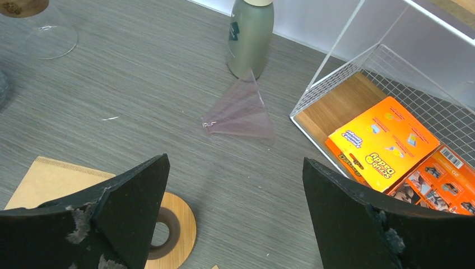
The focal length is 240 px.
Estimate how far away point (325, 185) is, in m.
0.112
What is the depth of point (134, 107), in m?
0.397
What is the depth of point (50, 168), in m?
0.334
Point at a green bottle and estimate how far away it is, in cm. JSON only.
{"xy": [251, 34], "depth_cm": 36.1}
